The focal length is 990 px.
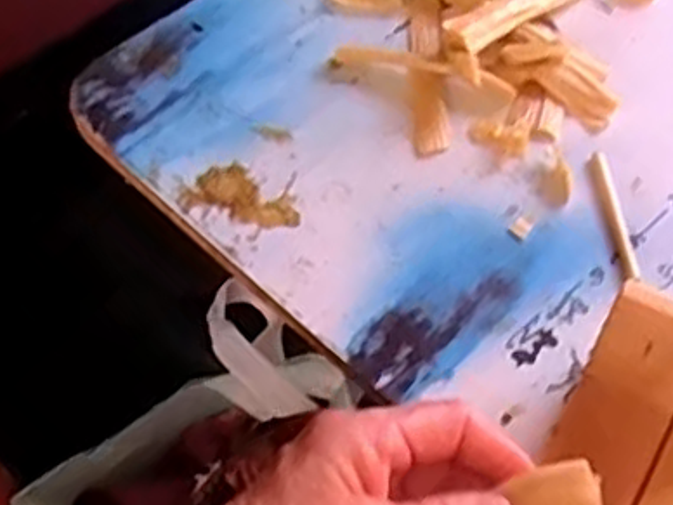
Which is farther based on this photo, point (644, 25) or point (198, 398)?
point (198, 398)

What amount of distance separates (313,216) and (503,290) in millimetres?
97

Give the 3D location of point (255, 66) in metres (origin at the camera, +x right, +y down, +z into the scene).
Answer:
(-0.042, -0.097, 0.524)

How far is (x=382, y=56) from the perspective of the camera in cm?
52.4

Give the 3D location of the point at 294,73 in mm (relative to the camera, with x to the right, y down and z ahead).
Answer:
(-22, -93, 522)

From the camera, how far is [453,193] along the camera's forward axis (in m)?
0.48

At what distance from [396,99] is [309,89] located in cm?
4.6

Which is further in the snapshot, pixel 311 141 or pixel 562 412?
pixel 311 141

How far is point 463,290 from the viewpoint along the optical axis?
447 mm

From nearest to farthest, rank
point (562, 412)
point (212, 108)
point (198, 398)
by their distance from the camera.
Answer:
point (562, 412) → point (212, 108) → point (198, 398)

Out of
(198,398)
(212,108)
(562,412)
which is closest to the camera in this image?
(562,412)

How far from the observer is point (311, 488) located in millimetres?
306

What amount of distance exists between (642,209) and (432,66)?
0.13 meters

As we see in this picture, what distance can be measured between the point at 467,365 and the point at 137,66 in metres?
0.24

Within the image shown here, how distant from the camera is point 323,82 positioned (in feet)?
1.70

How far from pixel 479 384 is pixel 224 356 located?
11.94 inches

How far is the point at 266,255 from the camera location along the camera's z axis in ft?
1.50

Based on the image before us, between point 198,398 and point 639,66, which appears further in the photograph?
point 198,398

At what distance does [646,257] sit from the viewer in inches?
18.05

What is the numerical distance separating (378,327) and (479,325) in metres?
0.04

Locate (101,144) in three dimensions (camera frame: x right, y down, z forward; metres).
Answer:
(-0.115, -0.053, 0.491)

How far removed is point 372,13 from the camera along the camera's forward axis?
0.54 metres

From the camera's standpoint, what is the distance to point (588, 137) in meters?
0.50
